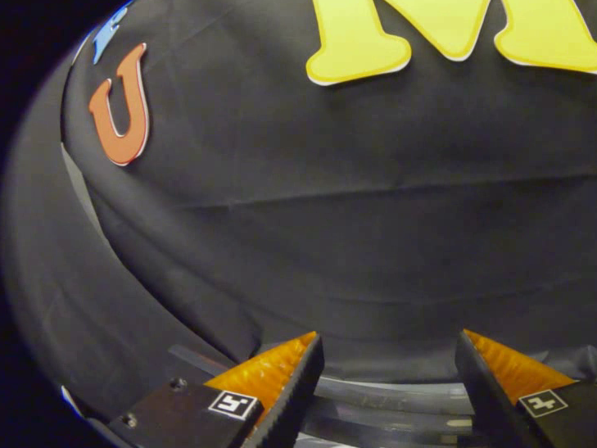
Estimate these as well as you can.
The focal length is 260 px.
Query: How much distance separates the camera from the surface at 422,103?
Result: approximately 253 millimetres
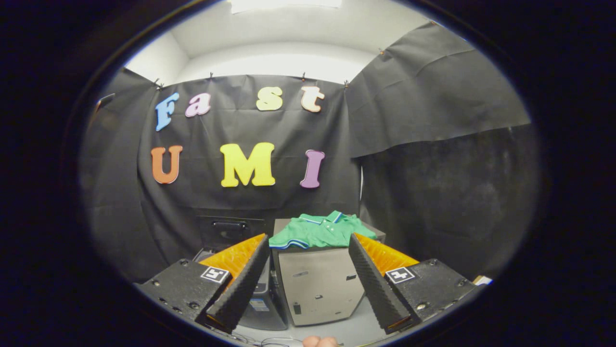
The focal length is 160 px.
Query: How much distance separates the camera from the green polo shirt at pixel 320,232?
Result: approximately 480 millimetres
